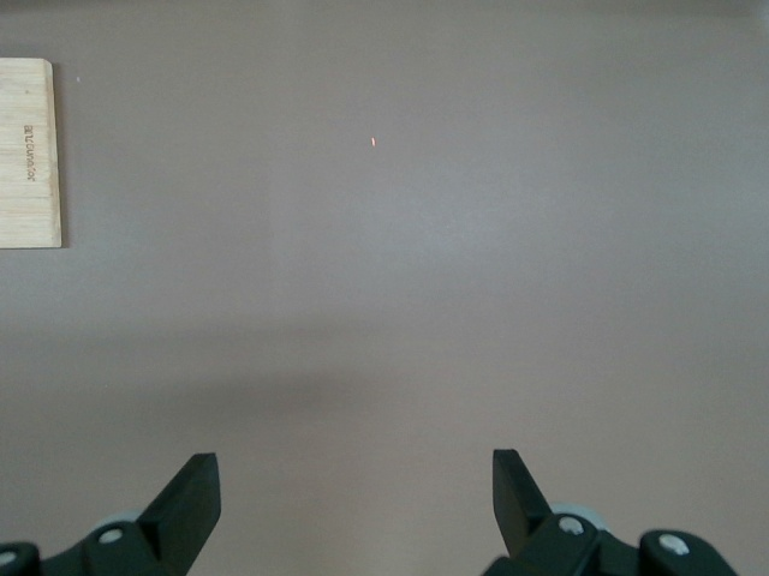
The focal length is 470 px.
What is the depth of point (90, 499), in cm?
62.6
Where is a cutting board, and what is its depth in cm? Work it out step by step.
Position in the image: (30, 219)
Endpoints: (30, 59), (30, 246)
Apparent size = 246 - 59 = 187 px
Real size ≈ 24.0 cm
Distance = focal length · real size / apparent size = 470 · 24.0 / 187 = 60.3 cm
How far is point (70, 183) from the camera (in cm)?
60.8
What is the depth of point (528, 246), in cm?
63.3
